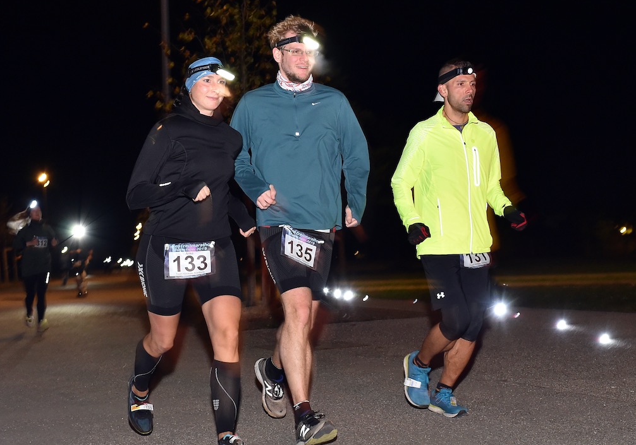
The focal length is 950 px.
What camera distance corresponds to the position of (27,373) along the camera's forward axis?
920 cm

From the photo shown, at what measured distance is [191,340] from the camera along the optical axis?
11511mm

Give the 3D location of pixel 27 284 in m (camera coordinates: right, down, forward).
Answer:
(-4.24, 0.90, 13.85)

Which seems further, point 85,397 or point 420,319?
point 420,319

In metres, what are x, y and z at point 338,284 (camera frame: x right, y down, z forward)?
(0.49, 1.50, 22.66)

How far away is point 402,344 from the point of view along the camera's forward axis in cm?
1041

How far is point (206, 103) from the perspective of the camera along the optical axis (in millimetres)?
5350

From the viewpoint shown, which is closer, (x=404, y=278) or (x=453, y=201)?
(x=453, y=201)

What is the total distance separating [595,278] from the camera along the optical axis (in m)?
25.8

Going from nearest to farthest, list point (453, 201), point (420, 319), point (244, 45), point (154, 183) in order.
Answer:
1. point (154, 183)
2. point (453, 201)
3. point (420, 319)
4. point (244, 45)

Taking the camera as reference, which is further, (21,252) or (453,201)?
(21,252)

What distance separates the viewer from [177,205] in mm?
5256

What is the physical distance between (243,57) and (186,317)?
445cm

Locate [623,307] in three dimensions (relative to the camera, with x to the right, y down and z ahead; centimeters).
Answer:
(476, 132, 1475)

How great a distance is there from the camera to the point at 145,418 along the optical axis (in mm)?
5781

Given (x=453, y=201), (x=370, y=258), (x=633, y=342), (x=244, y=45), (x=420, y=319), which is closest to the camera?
(x=453, y=201)

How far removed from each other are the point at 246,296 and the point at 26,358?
687cm

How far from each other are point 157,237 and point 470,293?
2.13m

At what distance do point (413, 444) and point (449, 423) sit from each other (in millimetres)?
663

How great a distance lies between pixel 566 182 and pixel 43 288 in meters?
47.9

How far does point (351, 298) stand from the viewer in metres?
18.7

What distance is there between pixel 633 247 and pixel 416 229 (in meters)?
54.8

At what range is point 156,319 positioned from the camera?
5.44 meters
